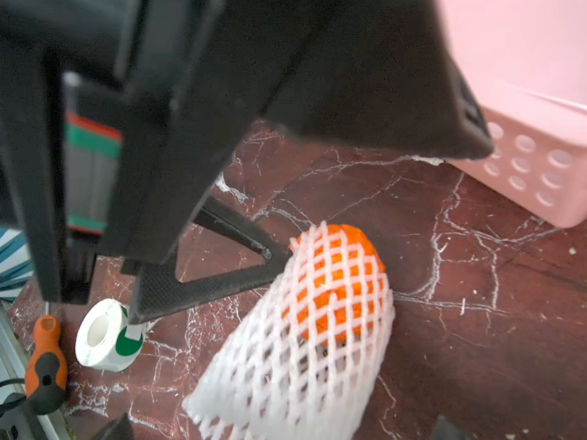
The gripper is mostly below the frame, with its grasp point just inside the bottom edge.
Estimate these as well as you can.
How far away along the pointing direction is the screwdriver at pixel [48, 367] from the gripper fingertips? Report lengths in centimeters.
Still 14.3 centimeters.
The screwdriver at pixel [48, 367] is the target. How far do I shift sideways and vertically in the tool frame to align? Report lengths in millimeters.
You'd move 211 millimeters to the left and 119 millimeters down.
